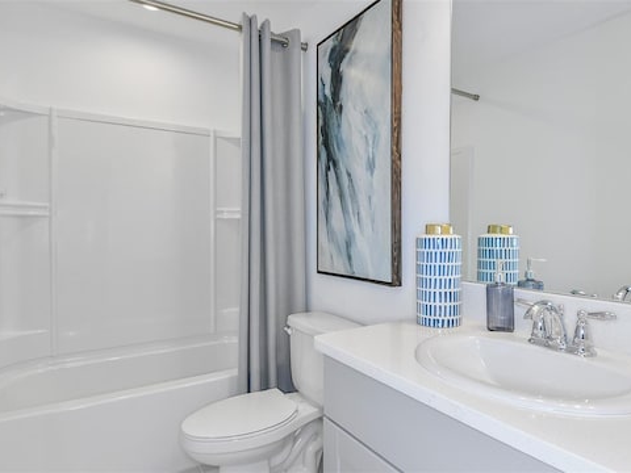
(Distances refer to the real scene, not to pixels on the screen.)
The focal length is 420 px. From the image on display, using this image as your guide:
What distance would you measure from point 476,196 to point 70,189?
2.26 meters

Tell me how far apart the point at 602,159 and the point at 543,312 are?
0.40 metres

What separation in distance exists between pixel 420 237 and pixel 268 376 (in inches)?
44.5

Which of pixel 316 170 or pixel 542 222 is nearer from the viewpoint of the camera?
pixel 542 222

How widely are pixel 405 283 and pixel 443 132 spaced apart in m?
0.56

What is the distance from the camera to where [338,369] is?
1.12 meters

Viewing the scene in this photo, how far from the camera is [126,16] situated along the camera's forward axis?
257 centimetres

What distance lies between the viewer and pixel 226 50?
2.92m

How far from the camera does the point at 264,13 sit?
2.49 metres

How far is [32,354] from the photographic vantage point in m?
2.36

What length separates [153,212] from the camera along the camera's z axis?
2727 millimetres

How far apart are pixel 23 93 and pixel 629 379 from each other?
2.89 metres

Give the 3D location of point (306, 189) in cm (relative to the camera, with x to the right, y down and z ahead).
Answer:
(-4, -24, 218)

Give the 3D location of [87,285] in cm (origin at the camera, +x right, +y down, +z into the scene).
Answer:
(-131, 29, 254)

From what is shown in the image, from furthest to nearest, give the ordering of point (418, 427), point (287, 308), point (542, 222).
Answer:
point (287, 308) → point (542, 222) → point (418, 427)

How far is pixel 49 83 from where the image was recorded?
8.00 feet

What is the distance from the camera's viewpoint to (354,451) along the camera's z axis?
1.04 meters

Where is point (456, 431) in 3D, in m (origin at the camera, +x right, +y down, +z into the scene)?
(0.26, 0.36, 0.75)

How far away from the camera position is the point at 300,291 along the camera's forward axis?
2114 millimetres

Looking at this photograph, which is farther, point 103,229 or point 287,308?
point 103,229

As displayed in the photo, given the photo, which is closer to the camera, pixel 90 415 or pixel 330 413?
pixel 330 413

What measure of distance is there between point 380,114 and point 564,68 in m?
0.67

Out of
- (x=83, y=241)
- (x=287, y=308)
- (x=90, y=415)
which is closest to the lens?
(x=90, y=415)
